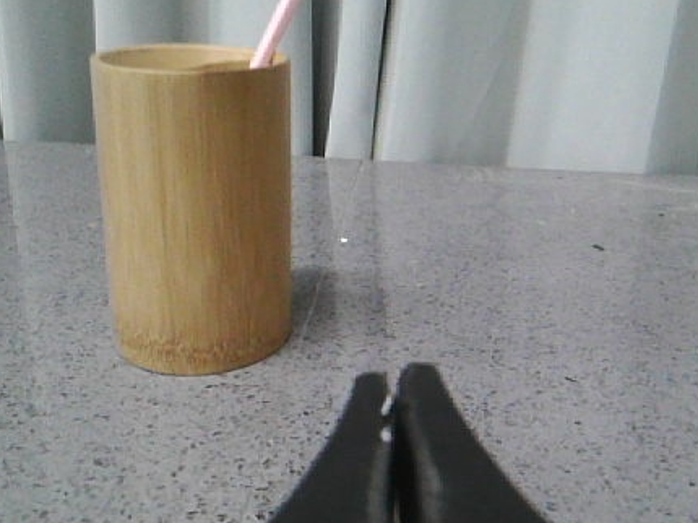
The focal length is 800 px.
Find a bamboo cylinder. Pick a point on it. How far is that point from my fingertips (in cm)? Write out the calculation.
Where the fingertips would meet: pixel (411, 429), depth ≈ 11.7 cm
Bamboo cylinder: pixel (192, 124), depth ≈ 30.6 cm
Forward = object depth − fingertip depth = 30.6 − 11.7 = 18.9 cm
Right of the fingertips ≈ -7.9 cm
Down from the fingertips ≈ -6.5 cm
Total distance = √(forward² + right² + down²) = √(18.9² + (-7.9)² + (-6.5)²) = 21.5 cm
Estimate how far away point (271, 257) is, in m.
0.345
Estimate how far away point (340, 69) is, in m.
0.689
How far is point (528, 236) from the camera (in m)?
0.528
